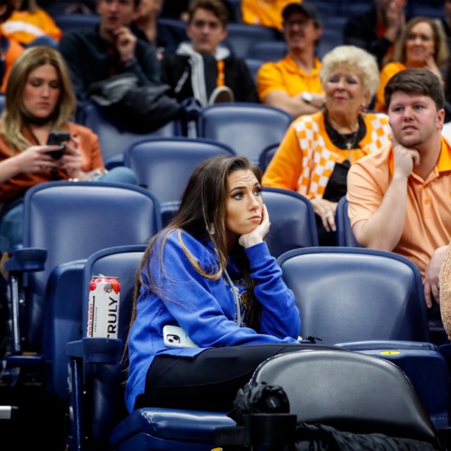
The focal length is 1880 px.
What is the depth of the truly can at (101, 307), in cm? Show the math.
Opposite edges: (105, 276), (101, 337)
Physical size across the view ≈ 17.9 cm
Size in pixels = √((105 − 101)² + (337 − 276)²) = 61 px
Depth = focal length × physical size ÷ size in pixels = 1880 × 17.9 ÷ 61 = 551.7 cm
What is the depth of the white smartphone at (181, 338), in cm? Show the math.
Opposite edges: (164, 344), (198, 346)
Physical size across the view ≈ 9.3 cm
Size in pixels = √((198 − 164)² + (346 − 344)²) = 34 px
Depth = focal length × physical size ÷ size in pixels = 1880 × 9.3 ÷ 34 = 514.2 cm
